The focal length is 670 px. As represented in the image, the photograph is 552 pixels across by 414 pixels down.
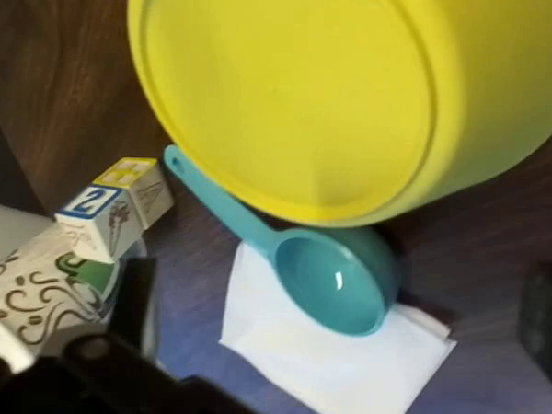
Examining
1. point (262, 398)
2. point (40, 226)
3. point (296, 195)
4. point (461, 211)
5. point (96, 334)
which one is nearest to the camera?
point (96, 334)

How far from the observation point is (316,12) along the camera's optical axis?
0.638 feet

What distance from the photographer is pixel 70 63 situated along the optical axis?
36.5 cm

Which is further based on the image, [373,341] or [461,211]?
[373,341]

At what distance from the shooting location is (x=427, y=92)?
0.19 meters

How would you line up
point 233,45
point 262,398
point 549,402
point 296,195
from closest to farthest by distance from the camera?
point 233,45 < point 296,195 < point 549,402 < point 262,398

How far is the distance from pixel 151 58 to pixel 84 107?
0.16 m

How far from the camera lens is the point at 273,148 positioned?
23.8 cm

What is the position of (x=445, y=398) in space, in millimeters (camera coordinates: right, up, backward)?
(93, -107, -386)

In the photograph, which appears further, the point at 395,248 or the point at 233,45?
the point at 395,248

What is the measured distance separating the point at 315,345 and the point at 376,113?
0.724 ft

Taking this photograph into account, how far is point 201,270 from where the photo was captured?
424 mm

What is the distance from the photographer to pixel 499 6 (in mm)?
193

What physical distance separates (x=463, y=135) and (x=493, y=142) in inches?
0.91

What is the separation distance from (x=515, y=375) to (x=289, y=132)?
0.646 feet

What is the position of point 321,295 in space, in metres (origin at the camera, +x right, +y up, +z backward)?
(0.023, -0.046, -0.351)

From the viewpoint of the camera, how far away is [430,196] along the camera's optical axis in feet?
0.76

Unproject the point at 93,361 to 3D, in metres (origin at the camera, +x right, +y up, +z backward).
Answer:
(-0.030, -0.025, -0.109)

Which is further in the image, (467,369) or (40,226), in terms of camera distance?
(40,226)

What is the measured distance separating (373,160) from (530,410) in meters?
0.21

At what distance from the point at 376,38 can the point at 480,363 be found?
221mm

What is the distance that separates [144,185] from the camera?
368 millimetres

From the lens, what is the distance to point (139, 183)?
0.36 m
